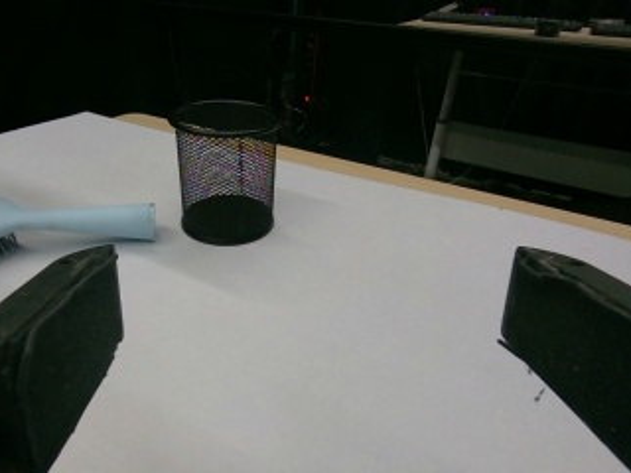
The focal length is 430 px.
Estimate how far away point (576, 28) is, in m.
1.17
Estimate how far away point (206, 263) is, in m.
0.33
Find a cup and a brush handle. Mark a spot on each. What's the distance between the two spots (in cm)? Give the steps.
Cup: at (223, 205), depth ~ 33.9 cm
Brush handle: at (115, 221), depth ~ 33.9 cm
Difference across the image ~ 8.7 cm
Depth difference = 33.9 - 33.9 = 0.0 cm
Distance = sqrt(difference across the image**2 + depth difference**2) = sqrt(8.7**2 + 0.0**2) = 8.7 cm
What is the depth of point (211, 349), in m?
0.26
